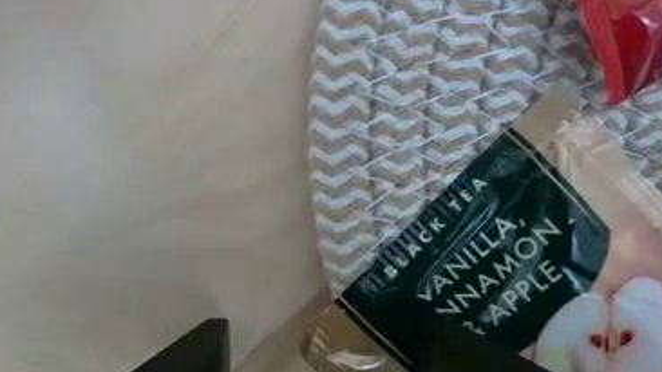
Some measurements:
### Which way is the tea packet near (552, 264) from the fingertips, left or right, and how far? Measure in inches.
right 1.3 inches

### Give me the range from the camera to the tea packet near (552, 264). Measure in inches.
about 3.7 inches

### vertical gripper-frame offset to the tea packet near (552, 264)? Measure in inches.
up 0.8 inches

